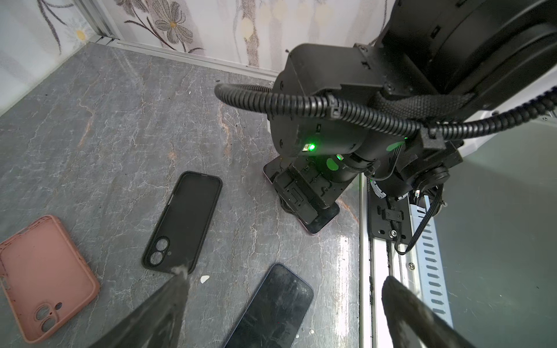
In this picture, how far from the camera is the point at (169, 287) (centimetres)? I'd estimate 8.0 centimetres.
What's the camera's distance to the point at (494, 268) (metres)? Around 0.318 metres.
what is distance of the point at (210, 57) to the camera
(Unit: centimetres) The depth is 57.6 centimetres.
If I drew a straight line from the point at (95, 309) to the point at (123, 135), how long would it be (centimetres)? Roughly 27.1 centimetres.
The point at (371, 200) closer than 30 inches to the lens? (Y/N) Y.
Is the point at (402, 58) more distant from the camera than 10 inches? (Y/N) N.
